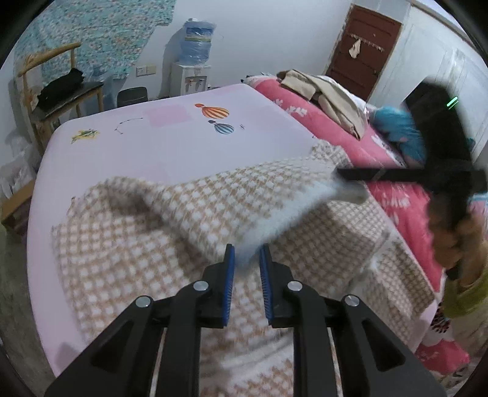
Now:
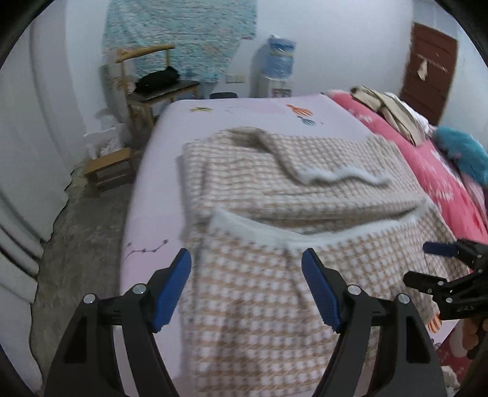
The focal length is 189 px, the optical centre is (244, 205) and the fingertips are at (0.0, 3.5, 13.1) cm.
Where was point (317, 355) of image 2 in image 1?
out of view
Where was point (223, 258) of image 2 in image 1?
out of view
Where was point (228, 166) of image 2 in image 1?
[106, 280]
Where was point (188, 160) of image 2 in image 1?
[59, 264]
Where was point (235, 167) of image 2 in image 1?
[115, 281]
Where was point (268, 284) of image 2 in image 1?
out of view
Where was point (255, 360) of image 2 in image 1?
out of view
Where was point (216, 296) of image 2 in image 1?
out of view
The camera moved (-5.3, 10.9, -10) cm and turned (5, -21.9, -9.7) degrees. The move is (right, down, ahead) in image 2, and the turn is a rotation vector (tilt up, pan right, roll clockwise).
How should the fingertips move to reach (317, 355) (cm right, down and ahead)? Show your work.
In image 1: out of view, so can't triangulate
Depth ≈ 12.4 cm
Right of the camera ≈ 6.8 cm
Down from the camera ≈ 13.9 cm
Offset = (right, down, depth) - fingertips = (6.8, 13.9, 12.4) - (0.0, 3.5, 13.1) = (6.8, 10.4, -0.7) cm
Between the fingers? no
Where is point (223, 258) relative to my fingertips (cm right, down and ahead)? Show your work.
In image 1: out of view, so can't triangulate
Depth ≈ 17.4 cm
Right of the camera ≈ -2.0 cm
Down from the camera ≈ 5.1 cm
Offset = (right, down, depth) - fingertips = (-2.0, 5.1, 17.4) - (0.0, 3.5, 13.1) = (-2.0, 1.6, 4.3) cm
Between the fingers? no
